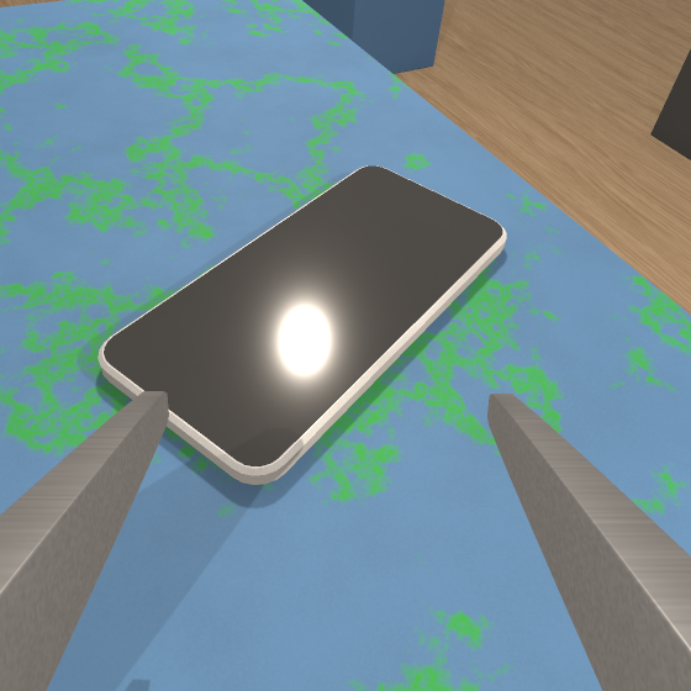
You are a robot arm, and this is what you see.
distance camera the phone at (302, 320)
8.5 inches or so.
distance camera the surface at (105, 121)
12.1 inches or so.
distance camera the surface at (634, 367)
8.8 inches or so.
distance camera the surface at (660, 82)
92.0 inches or so.
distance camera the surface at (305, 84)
13.7 inches or so.
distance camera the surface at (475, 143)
12.5 inches or so.
